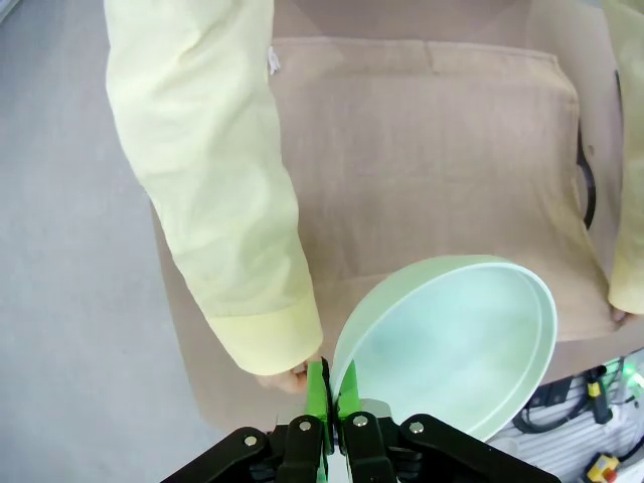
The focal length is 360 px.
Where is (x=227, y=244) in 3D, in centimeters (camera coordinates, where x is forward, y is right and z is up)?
(21.8, -5.5, 0.3)

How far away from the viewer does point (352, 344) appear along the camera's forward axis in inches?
5.76

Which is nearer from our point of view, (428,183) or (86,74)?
(428,183)

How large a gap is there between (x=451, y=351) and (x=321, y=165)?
0.290m

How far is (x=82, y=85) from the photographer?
724mm

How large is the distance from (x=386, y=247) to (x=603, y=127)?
429 mm

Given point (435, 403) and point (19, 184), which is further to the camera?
point (19, 184)

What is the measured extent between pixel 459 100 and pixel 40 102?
3.268ft

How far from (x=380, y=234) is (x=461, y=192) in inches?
4.74

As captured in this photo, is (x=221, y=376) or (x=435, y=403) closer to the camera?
(x=435, y=403)

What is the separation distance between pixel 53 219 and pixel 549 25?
3.863 feet

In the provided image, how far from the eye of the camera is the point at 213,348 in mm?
459

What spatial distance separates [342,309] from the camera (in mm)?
455

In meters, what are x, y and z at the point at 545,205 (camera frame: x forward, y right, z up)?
(0.456, 0.330, 0.063)

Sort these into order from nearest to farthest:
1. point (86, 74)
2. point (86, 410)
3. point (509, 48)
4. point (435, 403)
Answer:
point (435, 403) < point (509, 48) < point (86, 74) < point (86, 410)

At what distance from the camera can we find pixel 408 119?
1.375ft

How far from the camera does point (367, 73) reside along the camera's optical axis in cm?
40.6

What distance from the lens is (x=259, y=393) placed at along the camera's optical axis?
1.563ft

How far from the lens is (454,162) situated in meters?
0.433

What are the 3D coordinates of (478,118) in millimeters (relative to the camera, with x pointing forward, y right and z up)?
(425, 210, 171)

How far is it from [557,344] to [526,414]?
304mm

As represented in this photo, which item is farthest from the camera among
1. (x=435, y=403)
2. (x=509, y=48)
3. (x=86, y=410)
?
(x=86, y=410)

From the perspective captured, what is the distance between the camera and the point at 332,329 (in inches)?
18.03
